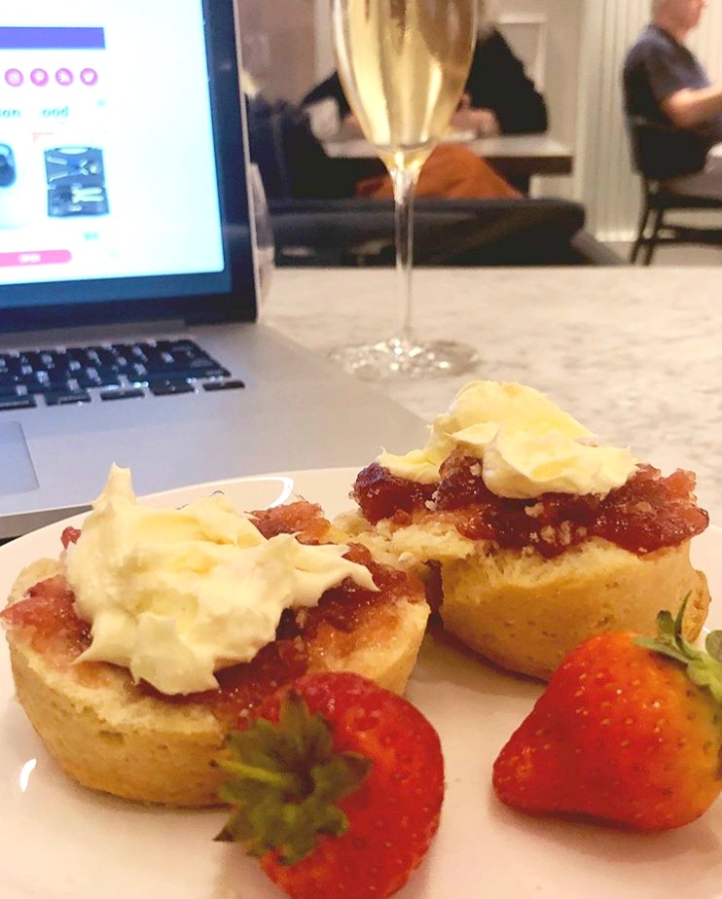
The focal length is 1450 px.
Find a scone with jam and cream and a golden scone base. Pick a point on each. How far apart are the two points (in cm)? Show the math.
Scone with jam and cream: at (532, 527), depth: about 28.6 cm
Golden scone base: at (565, 600), depth: about 28.0 cm
Gap in the image plane: about 1.5 cm
Depth gap = 28.6 - 28.0 = 0.6 cm
Distance = sqrt(gap in the image plane^2 + depth gap^2) = sqrt(1.5^2 + 0.6^2) = 1.6 cm
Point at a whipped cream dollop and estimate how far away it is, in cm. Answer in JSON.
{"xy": [190, 585], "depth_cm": 25.5}
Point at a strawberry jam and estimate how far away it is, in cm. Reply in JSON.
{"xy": [545, 514], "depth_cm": 28.5}
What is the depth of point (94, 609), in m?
0.258
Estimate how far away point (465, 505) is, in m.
0.293
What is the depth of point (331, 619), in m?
0.264
